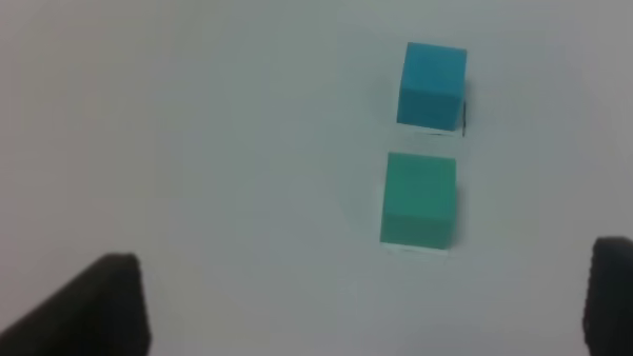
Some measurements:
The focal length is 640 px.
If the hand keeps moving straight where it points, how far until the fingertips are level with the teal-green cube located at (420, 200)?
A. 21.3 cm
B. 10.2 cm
A
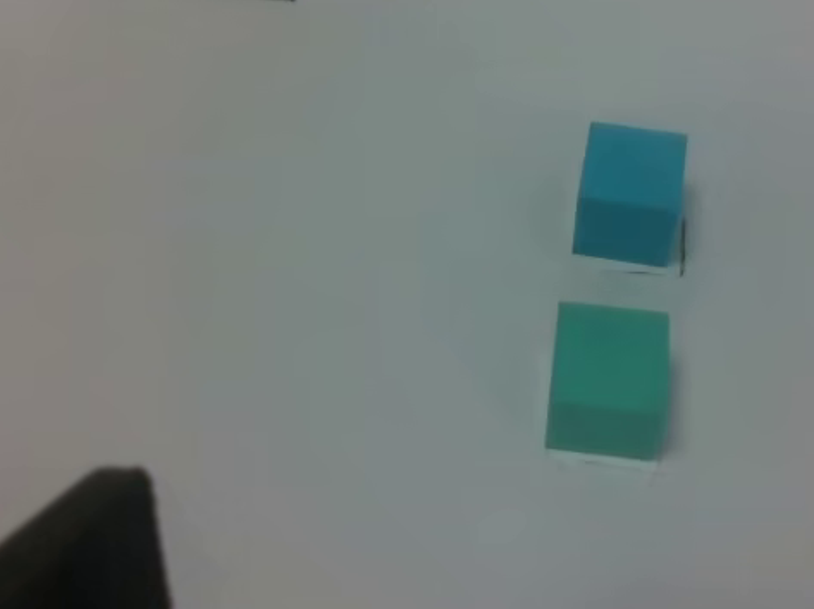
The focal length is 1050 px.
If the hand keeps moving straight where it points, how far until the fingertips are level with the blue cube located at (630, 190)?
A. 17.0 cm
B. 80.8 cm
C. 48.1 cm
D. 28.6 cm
D
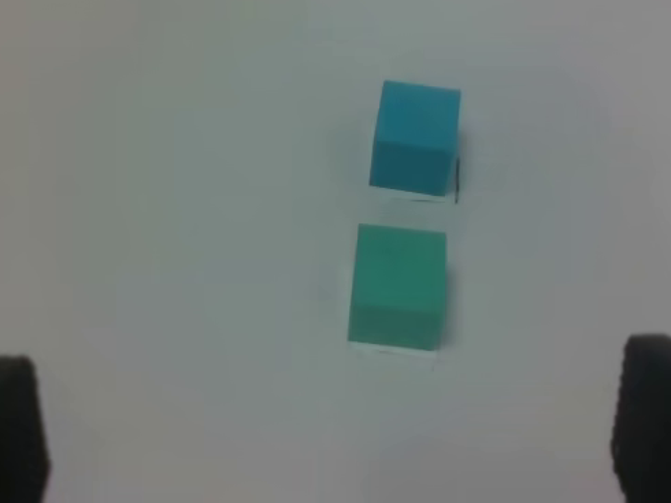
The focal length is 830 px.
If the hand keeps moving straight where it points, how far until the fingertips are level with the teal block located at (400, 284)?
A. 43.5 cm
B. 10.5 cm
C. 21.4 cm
C
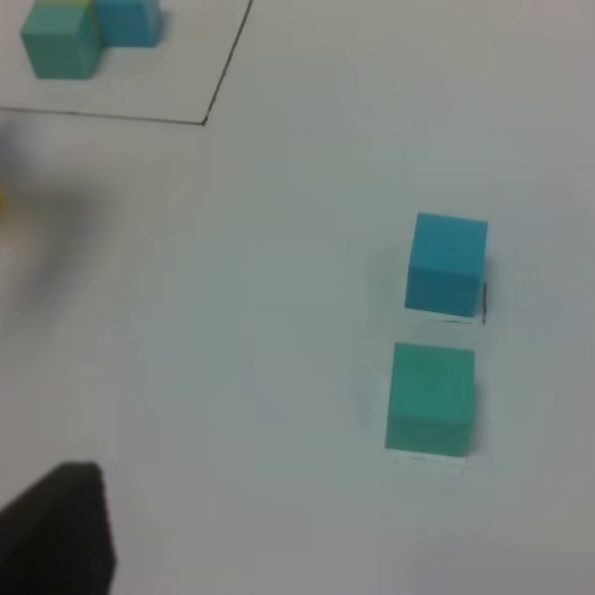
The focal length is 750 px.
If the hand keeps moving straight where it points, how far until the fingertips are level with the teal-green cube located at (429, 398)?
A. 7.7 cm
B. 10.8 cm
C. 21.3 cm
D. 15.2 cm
C
